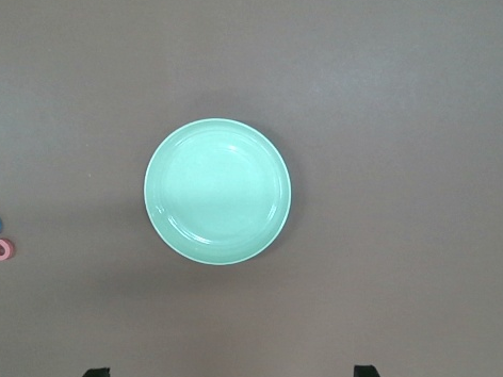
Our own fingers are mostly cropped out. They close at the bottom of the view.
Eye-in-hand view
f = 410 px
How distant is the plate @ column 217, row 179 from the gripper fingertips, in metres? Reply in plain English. The Euclidean distance from the gripper fingertips to the plate @ column 217, row 179 is 0.427 m.
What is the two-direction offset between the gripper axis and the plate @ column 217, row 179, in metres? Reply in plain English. The in-plane displacement from the gripper axis to the plate @ column 217, row 179 amounts to 0.042 m left and 0.074 m up.
